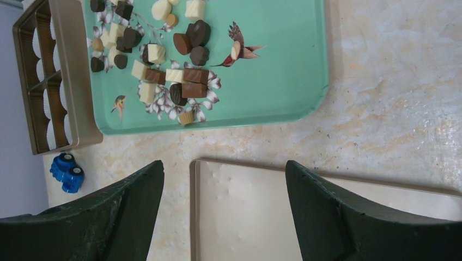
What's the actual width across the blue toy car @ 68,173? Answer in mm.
Probably around 57 millimetres.

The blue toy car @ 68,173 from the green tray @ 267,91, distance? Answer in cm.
They're about 50.5 centimetres apart.

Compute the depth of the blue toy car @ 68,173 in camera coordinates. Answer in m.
It's about 0.537 metres away.

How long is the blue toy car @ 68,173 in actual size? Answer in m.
It's 0.094 metres long.

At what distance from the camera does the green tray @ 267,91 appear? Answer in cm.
Estimated at 29.9 centimetres.

